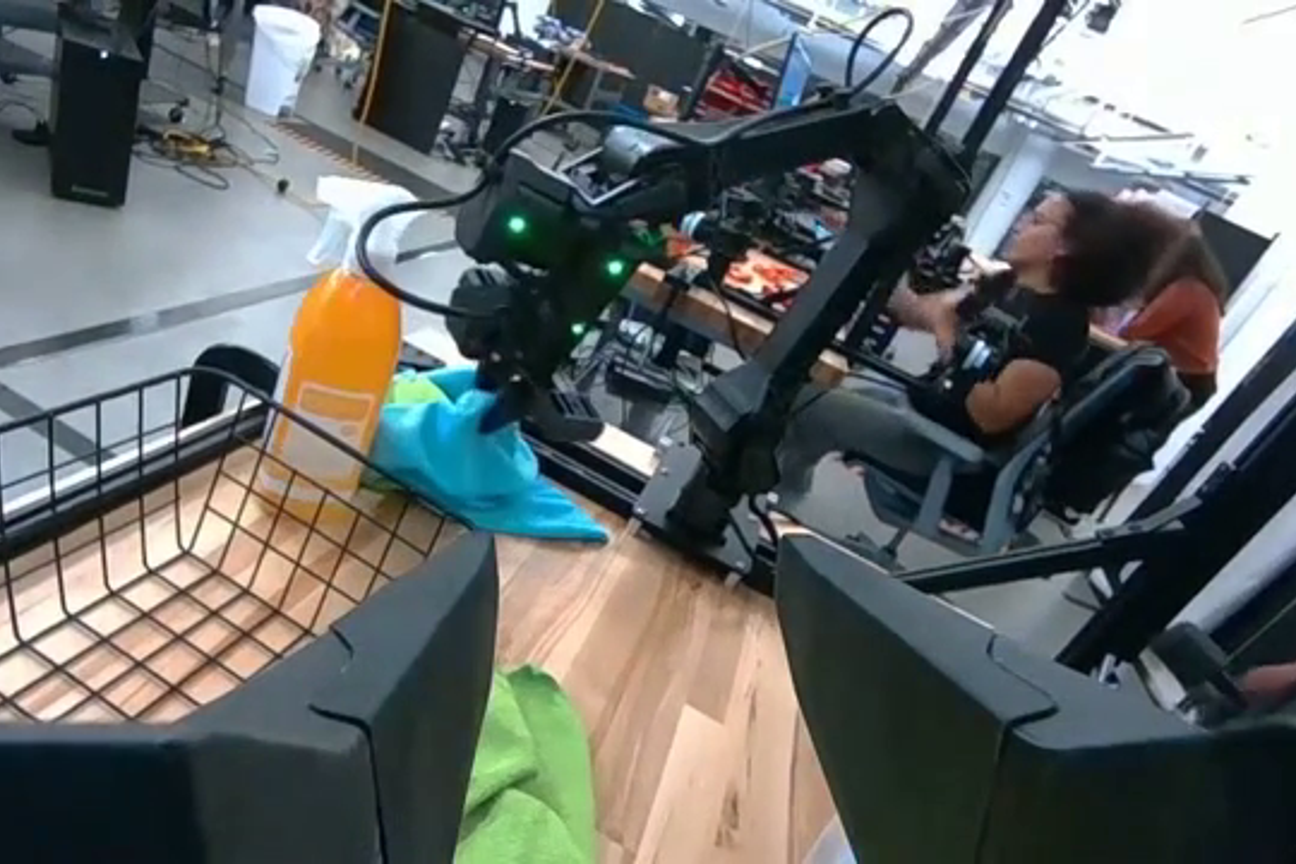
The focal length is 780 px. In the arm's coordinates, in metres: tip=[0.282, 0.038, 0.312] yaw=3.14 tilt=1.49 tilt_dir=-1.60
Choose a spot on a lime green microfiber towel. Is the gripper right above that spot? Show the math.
Lime green microfiber towel: at (526, 826)
Going straight down, the gripper lands: below the image
Gap right in the image ~ 0.071 m
Gap up in the image ~ 0.183 m
Image right, in the arm's axes = (cos(yaw), sin(yaw)) = (cos(3.14), sin(3.14)) = (-1.000, 0.002)
Image up, in the arm's axes = (-sin(yaw), cos(yaw)) = (-0.002, -1.000)
Move = gap right * image right + gap up * image up = 0.071 * (-1.000, 0.002) + 0.183 * (-0.002, -1.000) = (-0.071, -0.183) m
Goal = tip + move = (0.282, 0.038) + (-0.071, -0.183) = (0.211, -0.145) m
Distance to move = sqrt((-0.071)**2 + (-0.183)**2) = 0.196 m
Lined up (within 0.02 m)? 0.196 >= 0.02, so no
